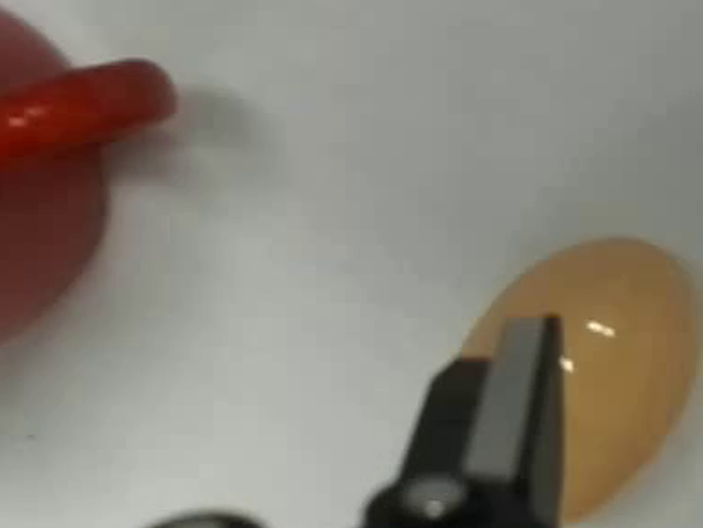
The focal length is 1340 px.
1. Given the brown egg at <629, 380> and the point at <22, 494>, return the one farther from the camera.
the point at <22, 494>
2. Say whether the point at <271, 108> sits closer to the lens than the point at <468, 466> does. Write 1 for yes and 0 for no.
0
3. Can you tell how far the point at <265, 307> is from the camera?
I'd estimate 310 millimetres.
